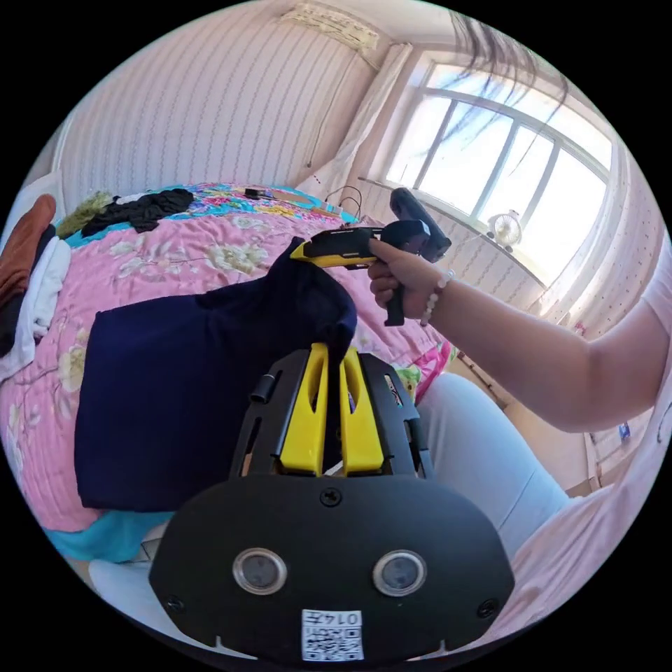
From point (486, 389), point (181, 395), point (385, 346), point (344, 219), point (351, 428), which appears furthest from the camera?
point (486, 389)

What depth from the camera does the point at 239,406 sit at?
8.31 inches

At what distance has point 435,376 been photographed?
1.400ft

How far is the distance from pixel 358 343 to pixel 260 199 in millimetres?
1236

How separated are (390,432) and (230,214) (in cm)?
101.1

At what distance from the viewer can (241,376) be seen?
9.19 inches

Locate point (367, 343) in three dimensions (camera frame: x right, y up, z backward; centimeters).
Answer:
(5.4, 0.0, -37.7)

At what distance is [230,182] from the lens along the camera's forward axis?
134.5 centimetres

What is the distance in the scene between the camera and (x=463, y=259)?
1375 millimetres

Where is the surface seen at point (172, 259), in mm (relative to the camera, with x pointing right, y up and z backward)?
(-431, 217, -373)

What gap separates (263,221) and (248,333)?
2.103 feet

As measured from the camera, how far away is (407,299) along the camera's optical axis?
0.22 meters

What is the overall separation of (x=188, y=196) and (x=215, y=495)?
4.272 feet

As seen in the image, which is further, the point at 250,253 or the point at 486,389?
the point at 486,389

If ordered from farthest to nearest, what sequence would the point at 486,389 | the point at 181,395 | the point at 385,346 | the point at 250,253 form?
the point at 486,389
the point at 250,253
the point at 385,346
the point at 181,395

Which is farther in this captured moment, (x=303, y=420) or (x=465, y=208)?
(x=465, y=208)

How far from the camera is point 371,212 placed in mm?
1847

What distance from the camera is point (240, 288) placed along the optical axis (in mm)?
333

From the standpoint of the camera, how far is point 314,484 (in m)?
0.05

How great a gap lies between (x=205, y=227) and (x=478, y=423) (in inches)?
35.37

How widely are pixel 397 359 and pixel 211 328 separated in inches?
13.52

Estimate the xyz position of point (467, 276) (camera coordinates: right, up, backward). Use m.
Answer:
(1.079, 0.566, -1.399)
